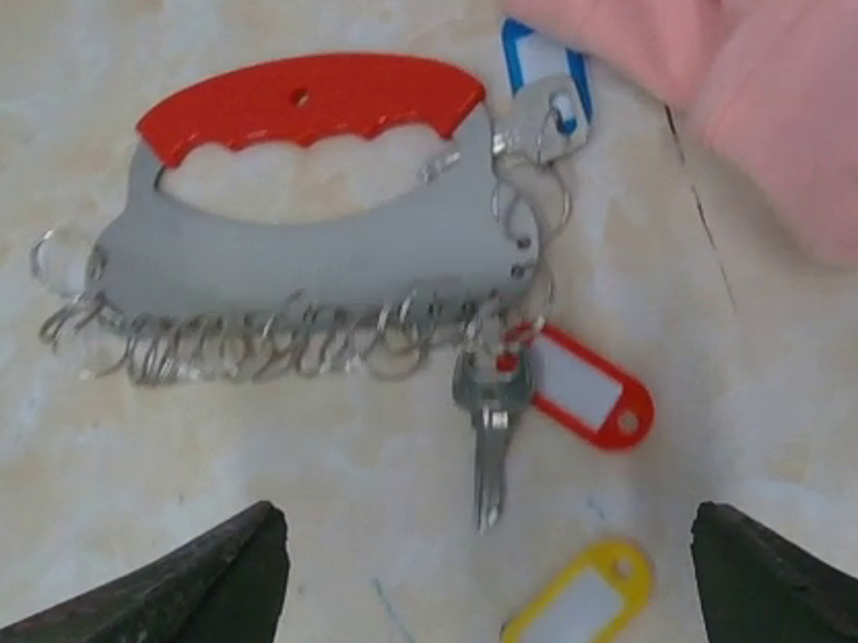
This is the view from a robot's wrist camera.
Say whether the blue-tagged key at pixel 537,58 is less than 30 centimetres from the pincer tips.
yes

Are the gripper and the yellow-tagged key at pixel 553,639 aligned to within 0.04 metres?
no

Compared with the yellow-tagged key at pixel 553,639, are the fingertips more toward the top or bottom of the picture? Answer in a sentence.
The fingertips are nearer the top of the picture than the yellow-tagged key at pixel 553,639.

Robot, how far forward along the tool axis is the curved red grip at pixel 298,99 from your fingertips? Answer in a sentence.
The fingertips would draw even with the curved red grip at pixel 298,99 after a forward move of 160 millimetres.

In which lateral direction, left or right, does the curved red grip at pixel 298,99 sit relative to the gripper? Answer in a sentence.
To bring the tool in line with the curved red grip at pixel 298,99, nudge it left.

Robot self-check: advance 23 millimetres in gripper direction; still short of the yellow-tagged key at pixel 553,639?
no

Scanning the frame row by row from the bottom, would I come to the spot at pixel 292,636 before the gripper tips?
Yes.

